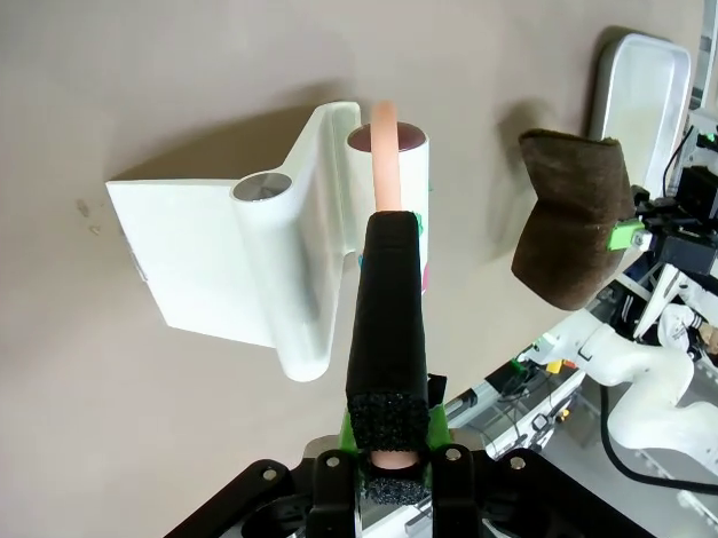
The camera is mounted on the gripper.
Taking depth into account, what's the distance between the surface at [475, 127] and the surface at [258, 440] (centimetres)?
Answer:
Estimated: 33.5 cm.
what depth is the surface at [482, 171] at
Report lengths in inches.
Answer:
13.1 in from the camera.
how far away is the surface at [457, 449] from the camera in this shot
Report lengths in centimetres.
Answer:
The camera is 10.5 cm from the surface at [457, 449].
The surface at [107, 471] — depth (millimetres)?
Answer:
Its depth is about 279 mm.
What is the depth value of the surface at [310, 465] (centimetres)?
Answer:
It's 10.4 cm away.
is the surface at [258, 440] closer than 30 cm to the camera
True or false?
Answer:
False
